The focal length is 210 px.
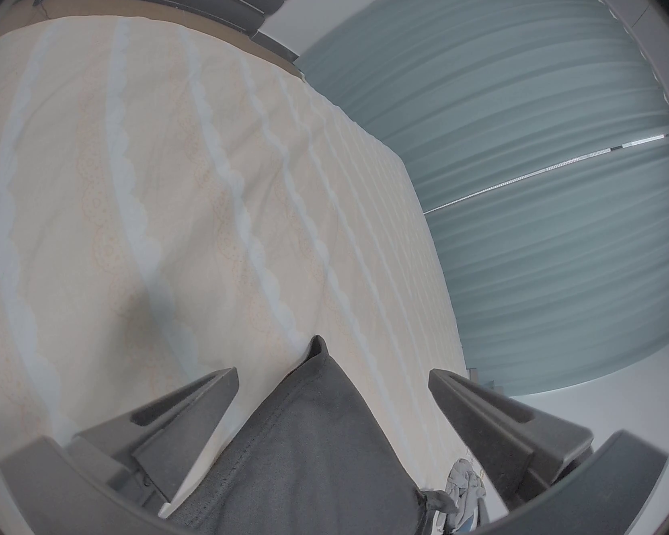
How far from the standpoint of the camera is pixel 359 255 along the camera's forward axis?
0.942 feet

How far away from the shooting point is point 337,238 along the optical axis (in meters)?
0.255

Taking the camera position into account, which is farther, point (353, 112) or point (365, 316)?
point (353, 112)

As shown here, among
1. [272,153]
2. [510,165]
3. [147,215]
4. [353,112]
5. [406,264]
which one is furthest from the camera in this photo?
[353,112]

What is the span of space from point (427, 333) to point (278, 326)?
0.445 metres

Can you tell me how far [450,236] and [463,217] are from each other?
0.482 feet

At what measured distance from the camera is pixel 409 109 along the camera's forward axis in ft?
3.689

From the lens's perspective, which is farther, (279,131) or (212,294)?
(279,131)

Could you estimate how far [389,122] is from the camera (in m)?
1.212

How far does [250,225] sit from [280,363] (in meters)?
0.108

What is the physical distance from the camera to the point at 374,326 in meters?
0.267

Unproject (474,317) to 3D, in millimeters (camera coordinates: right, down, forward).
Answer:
(1000, 351, 1294)

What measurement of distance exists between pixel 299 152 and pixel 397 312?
288mm

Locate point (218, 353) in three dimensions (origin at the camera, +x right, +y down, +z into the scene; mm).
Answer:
(-69, 51, 109)

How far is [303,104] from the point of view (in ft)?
0.950

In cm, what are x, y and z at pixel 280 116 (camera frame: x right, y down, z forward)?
(-6.8, -19.2, 22.6)

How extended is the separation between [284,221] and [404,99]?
59.24 inches

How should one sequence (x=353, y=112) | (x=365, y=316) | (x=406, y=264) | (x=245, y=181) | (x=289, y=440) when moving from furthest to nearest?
1. (x=353, y=112)
2. (x=406, y=264)
3. (x=365, y=316)
4. (x=245, y=181)
5. (x=289, y=440)

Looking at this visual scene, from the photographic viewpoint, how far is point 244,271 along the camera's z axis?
141mm

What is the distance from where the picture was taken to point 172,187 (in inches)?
4.29

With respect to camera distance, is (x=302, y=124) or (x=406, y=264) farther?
(x=406, y=264)

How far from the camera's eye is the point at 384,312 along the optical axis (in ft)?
1.008

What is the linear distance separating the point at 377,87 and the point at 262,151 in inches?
61.15
